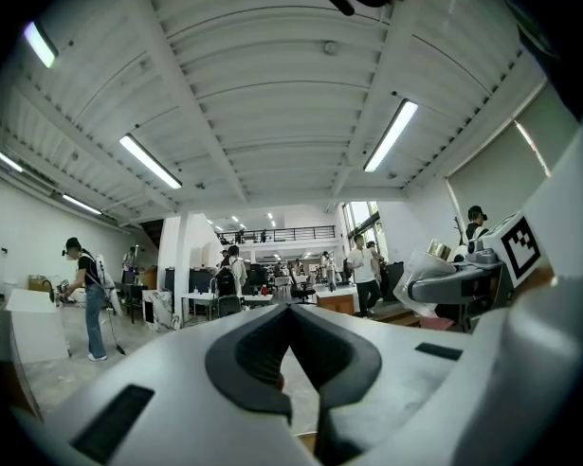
ok so pixel (250, 128) and pixel (369, 208), which one is further away from the camera in this shot
Answer: When pixel (250, 128) and pixel (369, 208) are compared by camera distance, the farther is pixel (369, 208).
How far do you reckon pixel (303, 248) is from pixel (268, 108), in feet?
Answer: The direct distance between pixel (303, 248) and pixel (268, 108) works out to 16.7 feet.
Please estimate how far pixel (412, 159) lies from pixel (250, 128). Measure in feet.
Answer: Taking depth into account, pixel (412, 159) and pixel (250, 128) are 9.6 feet apart.
